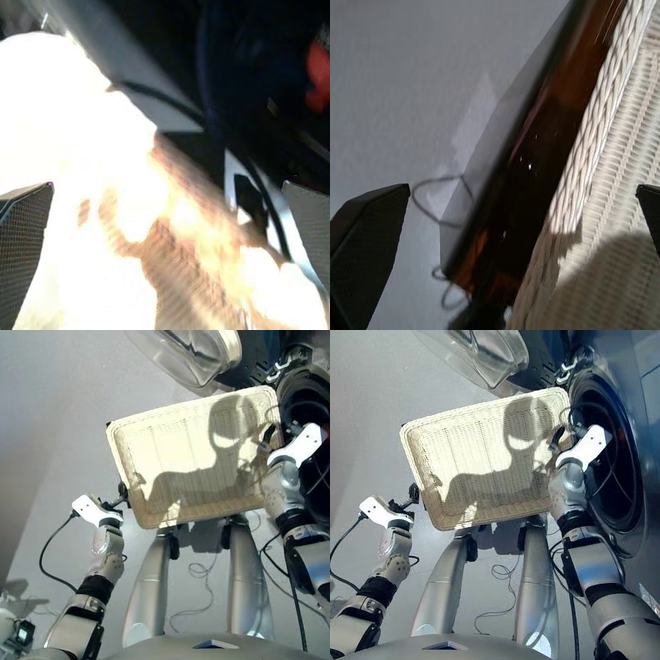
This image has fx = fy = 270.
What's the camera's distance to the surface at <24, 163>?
about 15.6 cm
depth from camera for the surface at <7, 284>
about 7.0 cm
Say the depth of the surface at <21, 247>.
about 7.9 cm
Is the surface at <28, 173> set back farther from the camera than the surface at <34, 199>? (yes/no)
yes
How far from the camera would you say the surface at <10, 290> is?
about 7.1 cm
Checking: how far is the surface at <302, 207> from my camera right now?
about 9.2 cm
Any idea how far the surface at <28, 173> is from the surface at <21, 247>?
about 8.8 cm
